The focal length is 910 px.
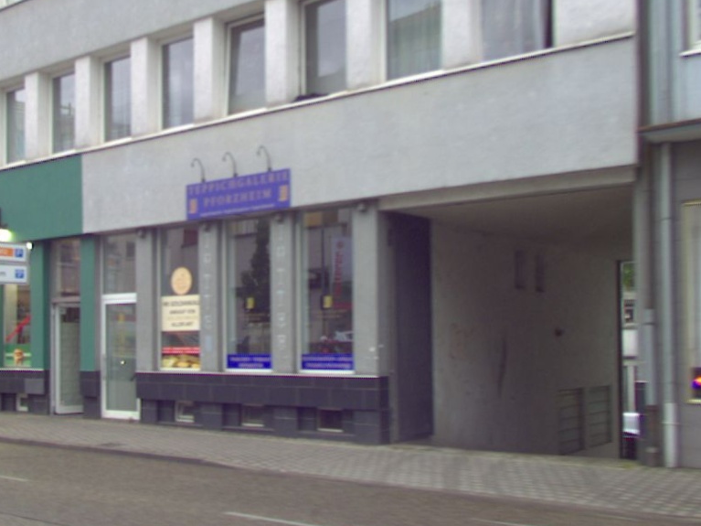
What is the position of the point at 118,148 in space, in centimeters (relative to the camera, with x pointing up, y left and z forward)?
(208, 433, 1671)

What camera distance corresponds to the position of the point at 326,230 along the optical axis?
62.1ft

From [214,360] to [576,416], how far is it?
30.8ft

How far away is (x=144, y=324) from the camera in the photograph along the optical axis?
1628cm

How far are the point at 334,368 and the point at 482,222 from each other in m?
3.63

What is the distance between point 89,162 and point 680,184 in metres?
10.3

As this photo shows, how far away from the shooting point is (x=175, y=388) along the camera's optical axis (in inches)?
622

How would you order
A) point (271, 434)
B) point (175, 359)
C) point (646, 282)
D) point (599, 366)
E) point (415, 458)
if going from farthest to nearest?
1. point (599, 366)
2. point (175, 359)
3. point (271, 434)
4. point (415, 458)
5. point (646, 282)

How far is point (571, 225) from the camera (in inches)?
654

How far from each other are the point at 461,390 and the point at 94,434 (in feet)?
20.9

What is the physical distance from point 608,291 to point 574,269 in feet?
7.61

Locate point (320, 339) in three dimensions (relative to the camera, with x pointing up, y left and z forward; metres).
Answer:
(-1.30, 0.55, 15.98)

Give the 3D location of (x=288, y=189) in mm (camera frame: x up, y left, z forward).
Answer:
(1124, 1006, 14589)

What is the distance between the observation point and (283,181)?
1462 centimetres

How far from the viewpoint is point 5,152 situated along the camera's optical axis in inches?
752

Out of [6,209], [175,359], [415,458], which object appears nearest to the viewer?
[415,458]

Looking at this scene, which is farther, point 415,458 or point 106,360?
point 106,360

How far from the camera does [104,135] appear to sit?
17.5 m

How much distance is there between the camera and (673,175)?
12.0m

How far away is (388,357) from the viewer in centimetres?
1407

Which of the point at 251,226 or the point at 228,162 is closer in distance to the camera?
the point at 228,162

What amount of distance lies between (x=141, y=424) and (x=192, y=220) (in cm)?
384

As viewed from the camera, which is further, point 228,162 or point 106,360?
point 106,360
